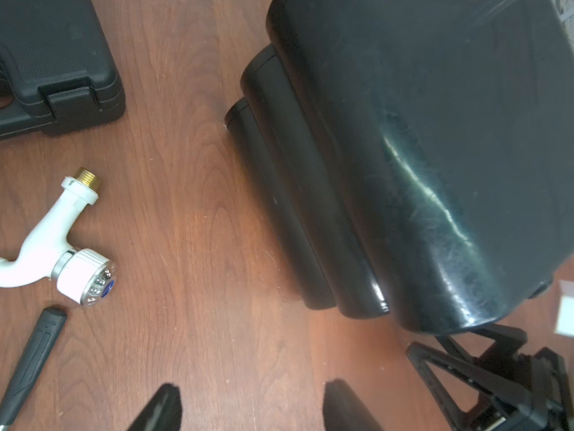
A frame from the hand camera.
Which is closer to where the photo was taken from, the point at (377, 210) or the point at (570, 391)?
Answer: The point at (377, 210).
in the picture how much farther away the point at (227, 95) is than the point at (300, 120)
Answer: 4.2 inches.
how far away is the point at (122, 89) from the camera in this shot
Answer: 9.0 inches.
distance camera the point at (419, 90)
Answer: 6.2 inches.
